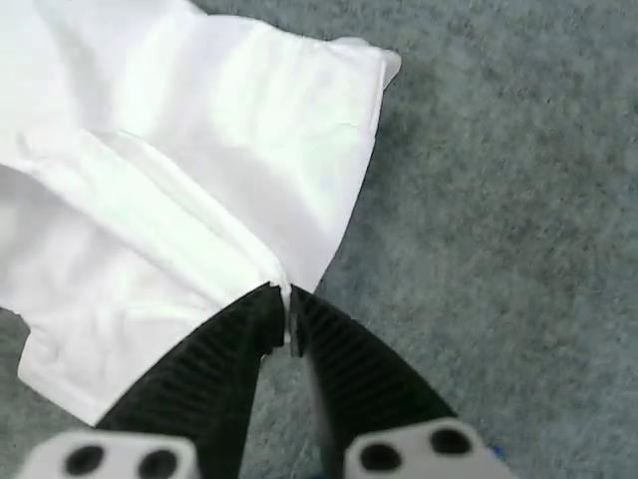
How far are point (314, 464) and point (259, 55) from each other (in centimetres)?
24.6

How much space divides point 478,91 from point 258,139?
0.139m

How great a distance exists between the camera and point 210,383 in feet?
0.303

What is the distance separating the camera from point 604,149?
0.935ft

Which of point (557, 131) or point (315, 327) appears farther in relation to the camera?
point (557, 131)

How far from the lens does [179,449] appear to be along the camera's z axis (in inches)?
2.94

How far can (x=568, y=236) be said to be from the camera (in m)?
0.290

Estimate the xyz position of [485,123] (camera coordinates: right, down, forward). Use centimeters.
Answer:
(10.4, -6.6, 27.4)

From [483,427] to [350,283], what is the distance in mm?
137

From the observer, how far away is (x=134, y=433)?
79 mm

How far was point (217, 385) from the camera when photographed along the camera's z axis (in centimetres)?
9.2

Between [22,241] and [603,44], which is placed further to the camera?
[603,44]

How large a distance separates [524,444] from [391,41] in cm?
27.7

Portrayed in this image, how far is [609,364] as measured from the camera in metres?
0.309

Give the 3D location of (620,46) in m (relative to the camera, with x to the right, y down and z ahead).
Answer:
(0.188, -0.115, 0.277)

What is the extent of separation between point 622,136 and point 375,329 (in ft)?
0.648

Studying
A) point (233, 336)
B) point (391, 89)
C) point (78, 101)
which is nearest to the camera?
point (233, 336)

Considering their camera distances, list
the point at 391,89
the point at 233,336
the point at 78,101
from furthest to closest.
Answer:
1. the point at 391,89
2. the point at 78,101
3. the point at 233,336

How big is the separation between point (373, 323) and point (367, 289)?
0.022m

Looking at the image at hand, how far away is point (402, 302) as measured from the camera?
0.926ft

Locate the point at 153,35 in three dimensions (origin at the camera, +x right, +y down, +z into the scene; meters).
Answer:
(-0.082, -0.100, 0.231)

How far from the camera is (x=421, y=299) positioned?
28.4cm

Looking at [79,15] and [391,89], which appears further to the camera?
[391,89]
